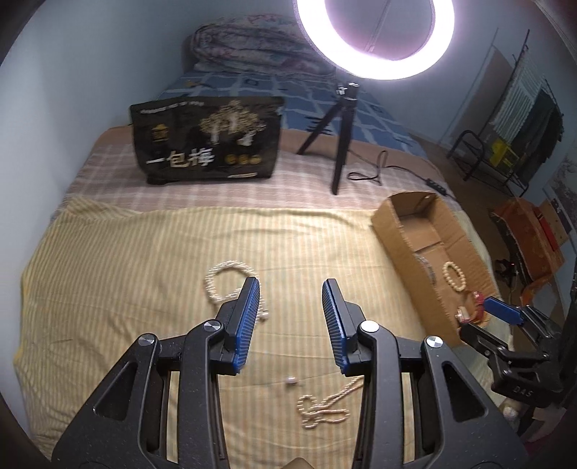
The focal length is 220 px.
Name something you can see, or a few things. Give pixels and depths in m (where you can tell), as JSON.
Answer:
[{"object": "thinner cream bead chain", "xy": [325, 406]}, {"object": "looped white pearl necklace", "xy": [225, 280]}, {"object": "single small bead", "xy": [290, 381], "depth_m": 0.203}, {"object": "open brown cardboard box", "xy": [404, 235]}, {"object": "round cream beaded bracelet", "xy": [454, 276]}]

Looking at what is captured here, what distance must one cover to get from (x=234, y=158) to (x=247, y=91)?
1.707ft

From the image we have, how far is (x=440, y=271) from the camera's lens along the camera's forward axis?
33.6cm

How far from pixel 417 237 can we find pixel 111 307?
1.639ft

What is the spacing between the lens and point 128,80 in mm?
400

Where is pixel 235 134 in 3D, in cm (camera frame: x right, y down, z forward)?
(-8.3, -14.5, 31.4)

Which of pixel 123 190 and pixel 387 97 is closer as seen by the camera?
pixel 123 190

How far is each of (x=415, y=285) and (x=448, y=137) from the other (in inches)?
89.03

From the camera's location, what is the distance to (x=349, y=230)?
0.351 metres

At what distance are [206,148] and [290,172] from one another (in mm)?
167

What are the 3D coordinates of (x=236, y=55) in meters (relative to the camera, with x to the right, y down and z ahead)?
(-0.237, -0.784, 0.763)

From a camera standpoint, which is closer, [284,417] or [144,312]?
[284,417]

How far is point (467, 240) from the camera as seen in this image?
1.066ft

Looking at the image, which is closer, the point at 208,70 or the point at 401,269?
the point at 401,269

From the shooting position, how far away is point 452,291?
311 millimetres

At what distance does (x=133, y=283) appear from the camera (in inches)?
8.90

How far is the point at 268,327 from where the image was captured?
0.240m

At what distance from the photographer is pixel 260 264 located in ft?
0.940
